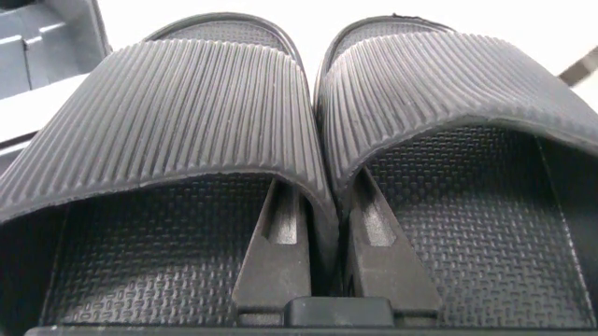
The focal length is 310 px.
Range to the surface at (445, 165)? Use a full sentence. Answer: Relative to the camera, the surface at (445, 165) sits at a depth of 13.9 cm.
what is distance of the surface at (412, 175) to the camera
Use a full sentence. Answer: From the viewpoint of this photo, the surface at (412, 175) is 13.1 cm away.
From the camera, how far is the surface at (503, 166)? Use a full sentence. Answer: The camera sees the surface at (503, 166) at a depth of 13.8 cm.
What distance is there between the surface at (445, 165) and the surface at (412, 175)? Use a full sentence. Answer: The distance separating the surface at (445, 165) and the surface at (412, 175) is roughly 2.0 cm.
